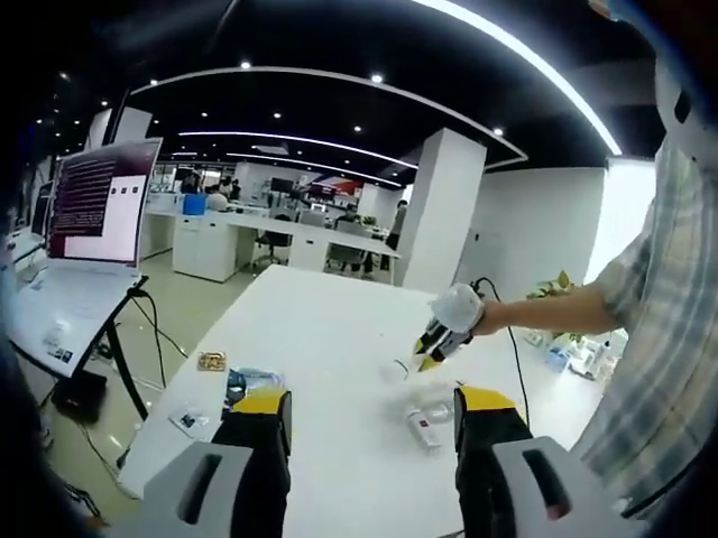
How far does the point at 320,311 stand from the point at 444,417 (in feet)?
1.703

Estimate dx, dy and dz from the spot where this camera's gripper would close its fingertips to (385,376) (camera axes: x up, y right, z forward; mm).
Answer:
(-165, 39, 401)

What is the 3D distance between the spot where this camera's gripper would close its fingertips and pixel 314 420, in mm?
305

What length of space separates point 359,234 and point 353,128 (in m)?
1.995

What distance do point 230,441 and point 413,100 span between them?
3204 millimetres

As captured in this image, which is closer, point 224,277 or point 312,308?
point 312,308

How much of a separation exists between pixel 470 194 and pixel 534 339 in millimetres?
2372

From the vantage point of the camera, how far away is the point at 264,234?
10.501 ft

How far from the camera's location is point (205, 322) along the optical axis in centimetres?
158.6

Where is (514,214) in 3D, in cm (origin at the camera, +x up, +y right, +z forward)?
(96.6, 200.9, 275.1)

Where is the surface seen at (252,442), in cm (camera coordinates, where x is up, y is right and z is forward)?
(-5.7, -4.2, 6.4)

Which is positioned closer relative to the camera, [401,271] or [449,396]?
[449,396]

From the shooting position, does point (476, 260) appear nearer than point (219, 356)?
No

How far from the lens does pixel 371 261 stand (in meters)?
4.091

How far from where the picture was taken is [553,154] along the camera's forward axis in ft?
6.700

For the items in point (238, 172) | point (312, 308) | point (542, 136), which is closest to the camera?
point (312, 308)

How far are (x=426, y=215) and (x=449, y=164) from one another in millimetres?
746

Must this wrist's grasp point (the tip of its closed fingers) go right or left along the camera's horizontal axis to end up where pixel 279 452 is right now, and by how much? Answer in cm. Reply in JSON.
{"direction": "left", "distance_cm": 3.0}

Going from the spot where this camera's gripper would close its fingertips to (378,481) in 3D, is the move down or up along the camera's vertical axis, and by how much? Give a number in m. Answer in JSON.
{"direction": "down", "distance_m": 0.238}

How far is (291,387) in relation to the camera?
1.357ft

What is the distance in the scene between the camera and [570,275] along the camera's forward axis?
184.7 cm

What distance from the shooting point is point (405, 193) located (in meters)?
4.793

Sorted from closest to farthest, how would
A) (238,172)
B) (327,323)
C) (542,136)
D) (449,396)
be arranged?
(449,396) → (327,323) → (542,136) → (238,172)

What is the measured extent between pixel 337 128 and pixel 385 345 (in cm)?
428.8

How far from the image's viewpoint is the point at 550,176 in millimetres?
2135

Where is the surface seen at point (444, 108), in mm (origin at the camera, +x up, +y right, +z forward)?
(2036, 869, 2083)

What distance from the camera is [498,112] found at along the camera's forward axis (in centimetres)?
187.4
